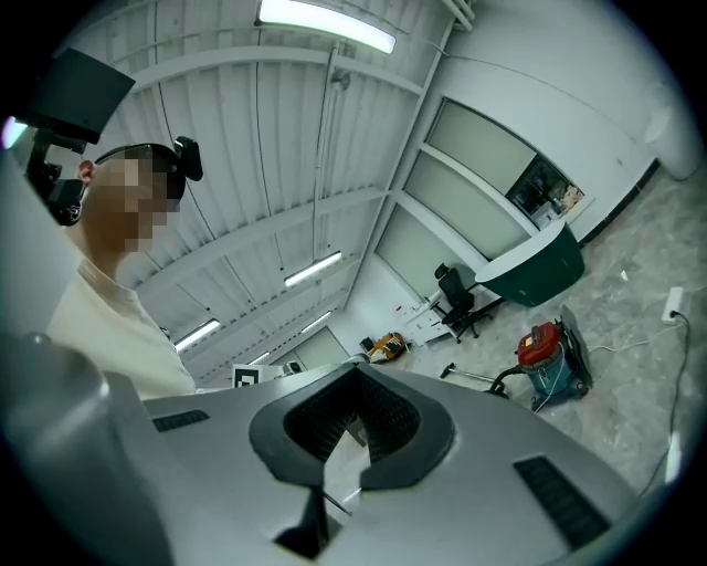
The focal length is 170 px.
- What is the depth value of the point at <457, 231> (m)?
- 2.42m
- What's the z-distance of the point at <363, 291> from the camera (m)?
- 5.28m
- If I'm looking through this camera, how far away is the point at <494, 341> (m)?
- 1.58m
